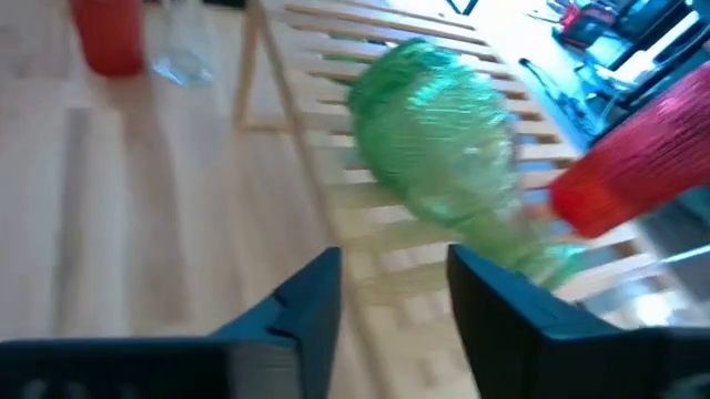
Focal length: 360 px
The gripper backs away from the red bottle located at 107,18 by moving to the right.
toward the green vase located at 435,137, the camera-relative depth direction for the red bottle: closer
Increasing the gripper's distance from the ribbed red vase located at 647,162 requires a lateral move to the left.
